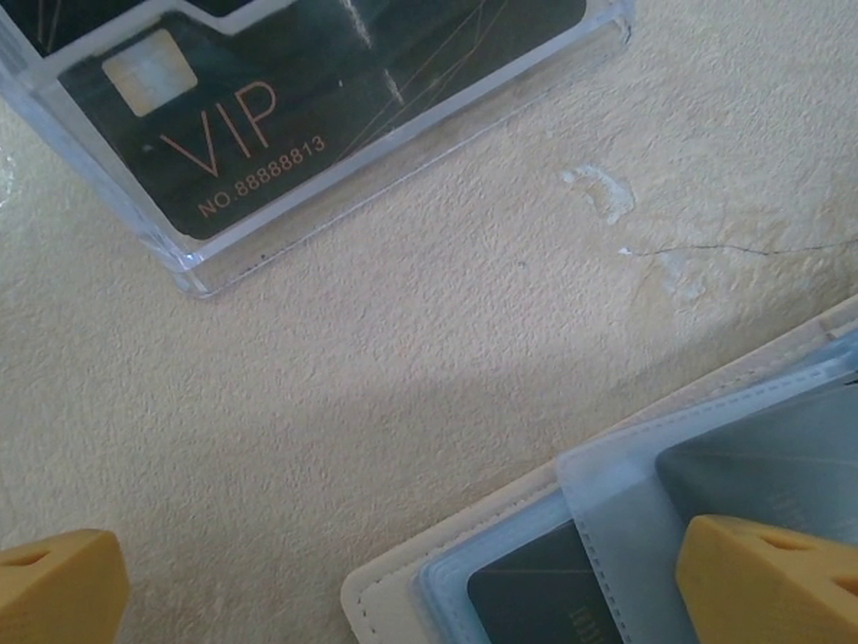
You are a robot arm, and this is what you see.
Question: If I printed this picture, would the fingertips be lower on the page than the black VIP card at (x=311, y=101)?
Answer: yes

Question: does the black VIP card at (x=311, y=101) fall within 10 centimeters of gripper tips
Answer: yes

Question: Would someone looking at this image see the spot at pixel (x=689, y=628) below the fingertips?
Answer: yes

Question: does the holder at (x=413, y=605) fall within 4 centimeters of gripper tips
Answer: yes

